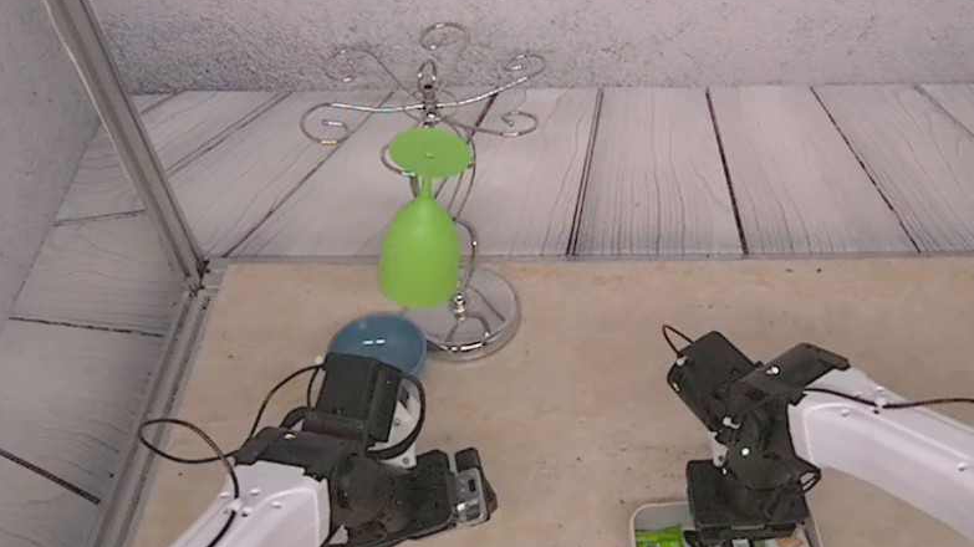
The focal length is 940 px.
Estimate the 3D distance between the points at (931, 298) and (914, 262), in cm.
7.2
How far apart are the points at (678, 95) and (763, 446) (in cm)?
52.9
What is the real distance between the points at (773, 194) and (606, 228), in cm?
21.9
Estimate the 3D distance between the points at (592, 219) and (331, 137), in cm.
41.8
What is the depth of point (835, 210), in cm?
122.1
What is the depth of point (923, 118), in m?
1.12
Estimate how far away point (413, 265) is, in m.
0.91
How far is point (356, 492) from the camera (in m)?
0.66
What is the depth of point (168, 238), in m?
1.21
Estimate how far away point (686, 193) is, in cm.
119.9
